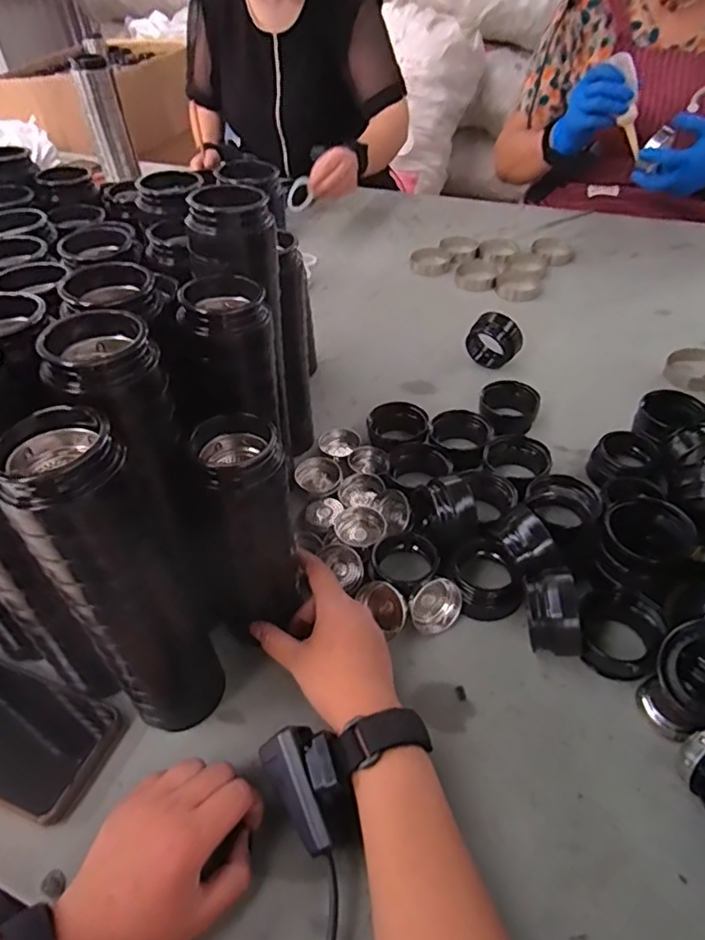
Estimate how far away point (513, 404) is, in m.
0.62
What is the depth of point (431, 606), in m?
0.45
